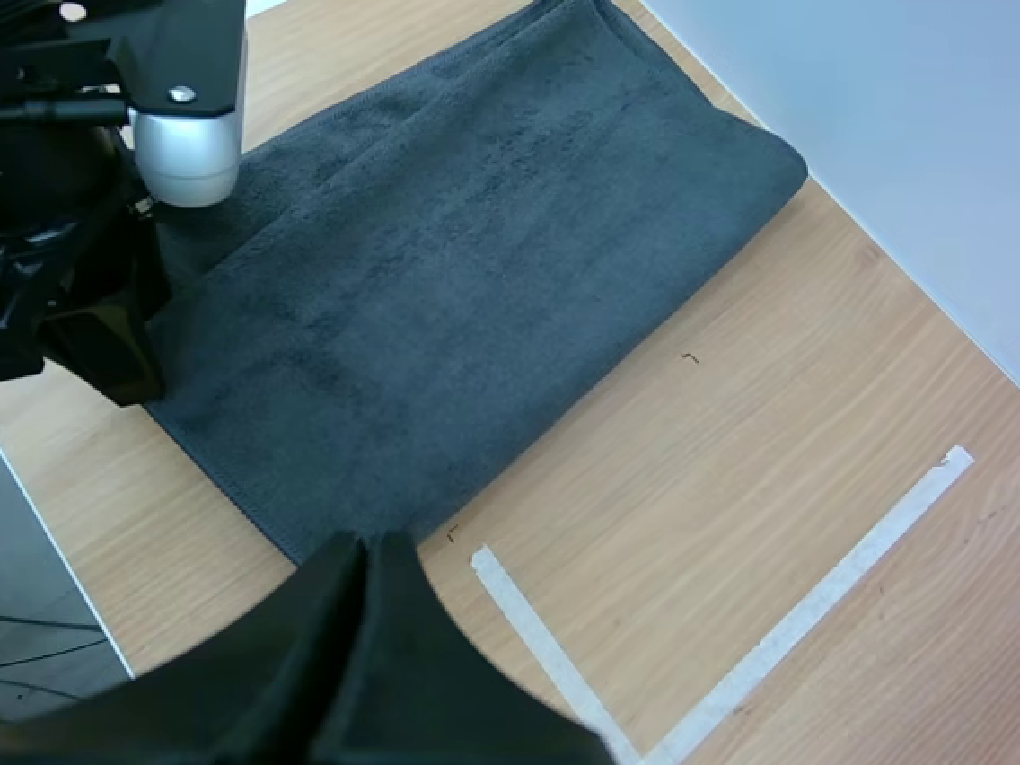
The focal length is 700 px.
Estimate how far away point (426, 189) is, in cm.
38.0
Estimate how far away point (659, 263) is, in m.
0.38
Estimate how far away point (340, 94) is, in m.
0.40
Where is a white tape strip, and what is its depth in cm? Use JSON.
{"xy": [507, 595], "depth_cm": 31.5}
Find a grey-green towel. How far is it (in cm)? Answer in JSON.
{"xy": [431, 263], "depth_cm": 36.5}
